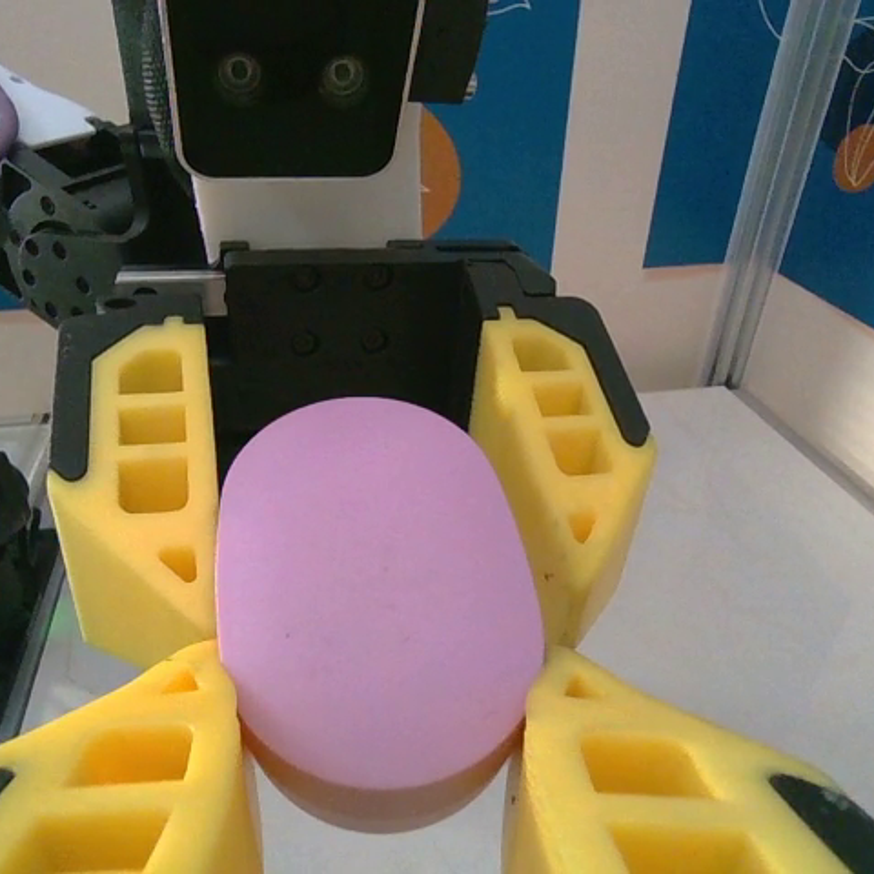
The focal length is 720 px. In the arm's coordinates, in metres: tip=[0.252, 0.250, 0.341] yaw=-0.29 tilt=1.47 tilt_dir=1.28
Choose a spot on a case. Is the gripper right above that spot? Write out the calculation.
Case: pixel (372, 583)
Spot straight below the gripper: (387, 693)
Error right in the image ≈ -0.002 m
Error up in the image ≈ 0.002 m
Image right, in the arm's axes = (cos(yaw), sin(yaw)) = (cos(-0.29), sin(-0.29)) = (0.958, -0.286)
Image up, in the arm's axes = (-sin(yaw), cos(yaw)) = (0.286, 0.958)
Move = error right × image right + error up × image up = -0.002 × (0.958, -0.286) + 0.002 × (0.286, 0.958) = (-0.001, 0.002) m
Target = tip + move = (0.252, 0.250) + (-0.001, 0.002) = (0.251, 0.252) m
Length of the move = √((-0.001)² + 0.002²) = 0.002 m
Lined up (within 0.02 m)? 0.002 < 0.02, so yes
